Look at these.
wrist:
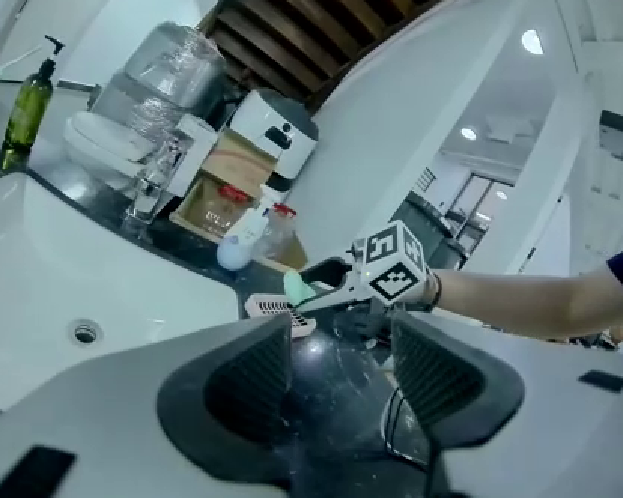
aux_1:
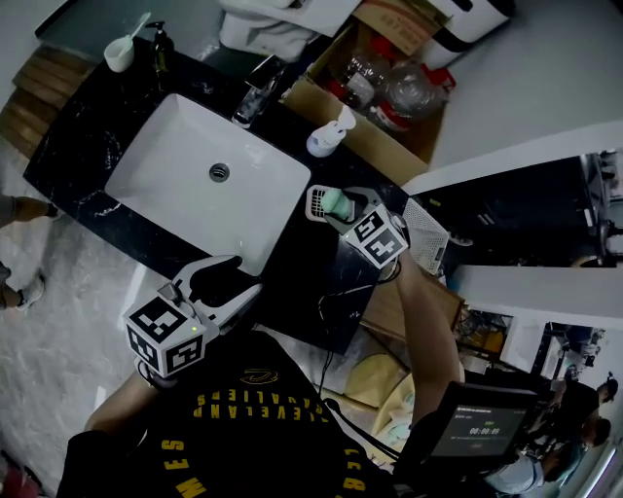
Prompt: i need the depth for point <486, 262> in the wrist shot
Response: Estimated at 1125 mm.

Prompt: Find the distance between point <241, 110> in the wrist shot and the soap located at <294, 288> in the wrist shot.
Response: I'd say 1268 mm.

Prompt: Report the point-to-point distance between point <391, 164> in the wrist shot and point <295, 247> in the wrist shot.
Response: 631 mm or so.

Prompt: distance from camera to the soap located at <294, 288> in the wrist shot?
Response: The depth is 352 mm.

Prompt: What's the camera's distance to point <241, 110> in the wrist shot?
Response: About 1181 mm.

